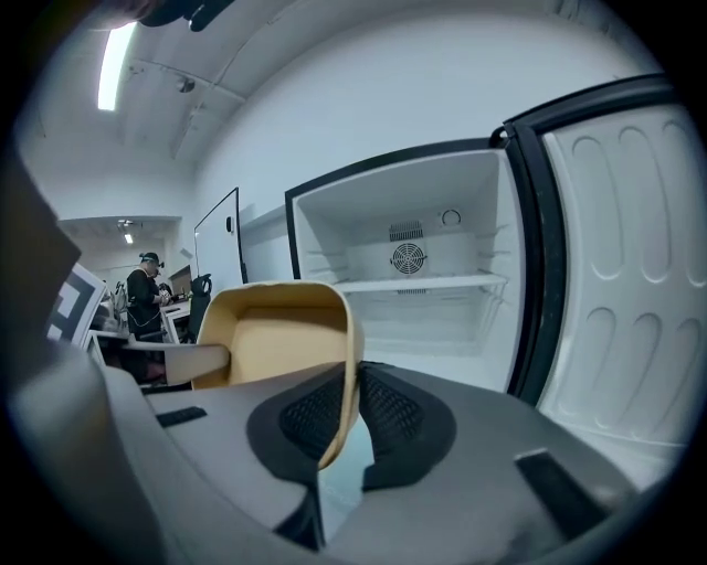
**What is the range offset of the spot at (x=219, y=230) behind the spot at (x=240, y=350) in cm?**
99.9 centimetres.

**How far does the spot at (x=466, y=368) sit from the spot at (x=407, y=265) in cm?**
Estimated: 29.5 centimetres.

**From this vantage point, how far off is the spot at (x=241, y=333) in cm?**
Around 15.3 centimetres.

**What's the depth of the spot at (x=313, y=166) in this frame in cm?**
Somewhere near 80.6 centimetres.

